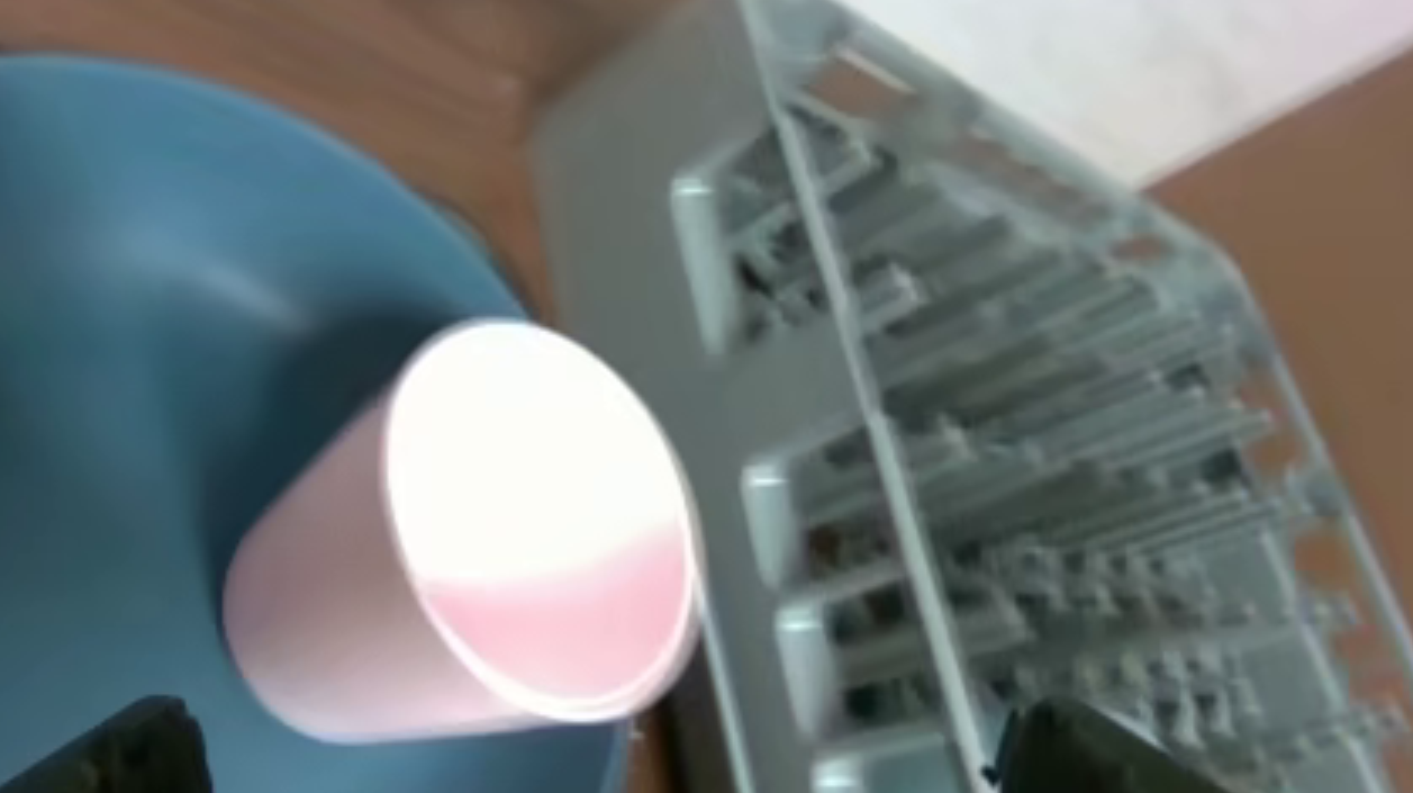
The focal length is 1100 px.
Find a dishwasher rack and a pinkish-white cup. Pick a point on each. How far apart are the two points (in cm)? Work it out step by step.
Dishwasher rack: at (949, 356), depth ≈ 40.5 cm
Pinkish-white cup: at (494, 517), depth ≈ 23.7 cm
Gap across the image ≈ 15.6 cm
Depth gap = 40.5 - 23.7 = 16.8 cm
Straight-line distance = √(gap across the image² + depth gap²) = √(15.6² + 16.8²) = 22.9 cm
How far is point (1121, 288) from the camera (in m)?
0.518
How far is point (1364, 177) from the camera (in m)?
0.764
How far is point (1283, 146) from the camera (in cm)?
80.2
